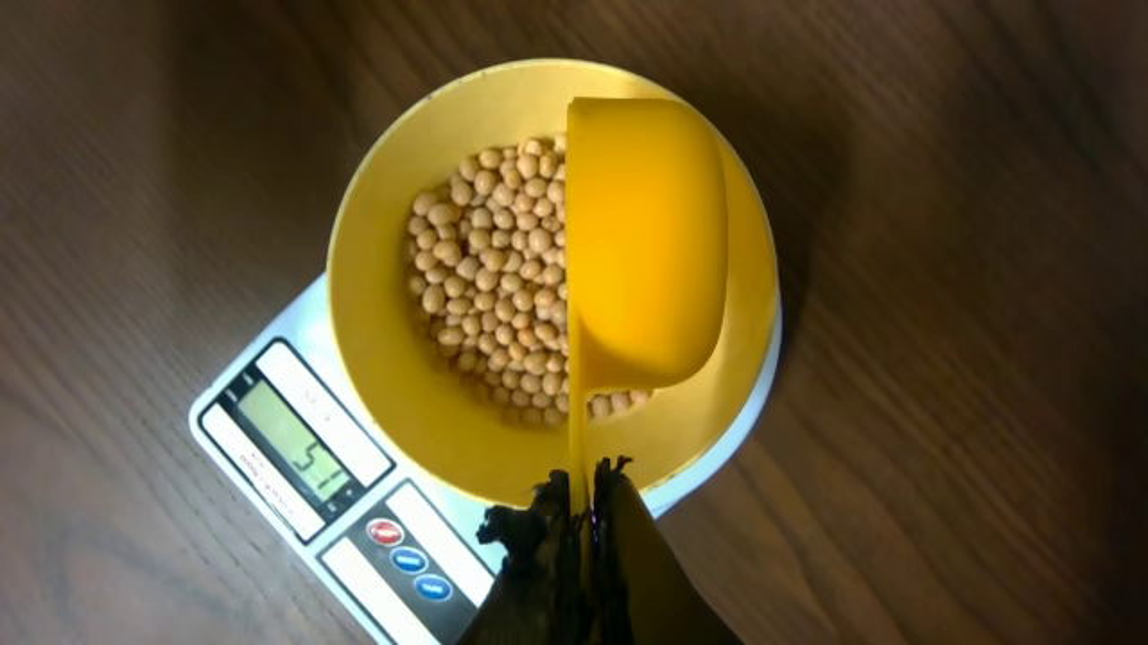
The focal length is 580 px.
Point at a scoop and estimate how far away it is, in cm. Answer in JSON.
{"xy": [648, 223], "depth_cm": 9.7}
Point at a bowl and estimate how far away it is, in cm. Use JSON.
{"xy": [499, 106], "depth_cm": 15.9}
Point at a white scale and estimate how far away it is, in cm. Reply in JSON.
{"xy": [377, 525], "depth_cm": 22.7}
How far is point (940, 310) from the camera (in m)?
0.23
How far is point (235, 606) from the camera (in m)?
0.25
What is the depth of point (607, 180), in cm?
9.8
